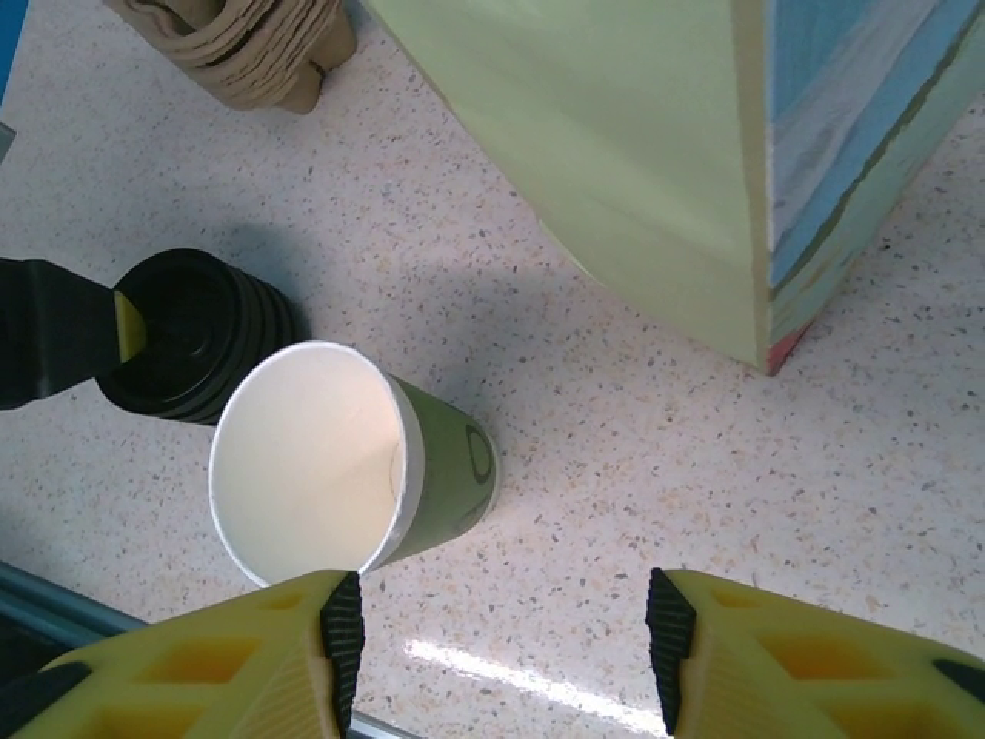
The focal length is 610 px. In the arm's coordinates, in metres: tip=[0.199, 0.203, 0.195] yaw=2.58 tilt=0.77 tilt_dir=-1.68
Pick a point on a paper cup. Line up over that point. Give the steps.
Paper cup: pixel (343, 468)
Spot straight below the gripper: (673, 541)
Offset right in the picture ≈ -0.144 m
Offset up in the picture ≈ 0.035 m
Picture right, in the arm's axes = (cos(yaw), sin(yaw)) = (cos(2.58), sin(2.58)) = (-0.846, 0.533)
Picture up, in the arm's axes = (-sin(yaw), cos(yaw)) = (-0.533, -0.846)
Move = offset right · picture right + offset up · picture up = -0.144 · (-0.846, 0.533) + 0.035 · (-0.533, -0.846) = (0.103, -0.106) m
Goal = tip + move = (0.199, 0.203) + (0.103, -0.106) = (0.302, 0.097) m
Distance to move = √(0.103² + (-0.106)²) = 0.148 m
Lined up to begin with (within 0.02 m)? 0.148 ≥ 0.02, so no
